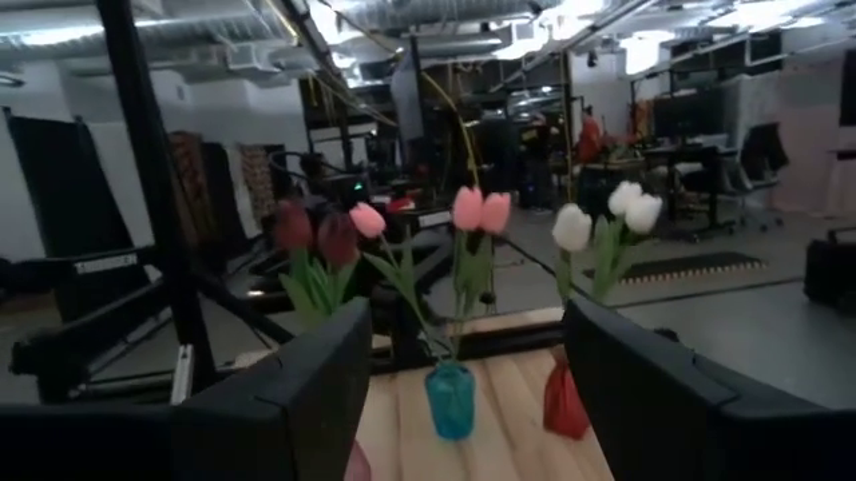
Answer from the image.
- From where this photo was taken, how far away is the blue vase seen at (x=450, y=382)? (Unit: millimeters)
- About 561 millimeters.
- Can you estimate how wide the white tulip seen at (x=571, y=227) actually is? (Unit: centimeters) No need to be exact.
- About 4 centimeters.
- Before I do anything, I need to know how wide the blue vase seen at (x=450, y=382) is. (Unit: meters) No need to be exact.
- About 0.06 meters.
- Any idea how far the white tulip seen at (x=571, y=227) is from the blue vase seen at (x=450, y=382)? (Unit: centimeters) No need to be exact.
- About 26 centimeters.
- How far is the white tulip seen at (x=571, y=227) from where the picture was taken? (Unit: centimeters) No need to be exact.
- About 43 centimeters.
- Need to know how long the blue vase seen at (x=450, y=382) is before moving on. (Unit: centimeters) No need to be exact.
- About 10 centimeters.
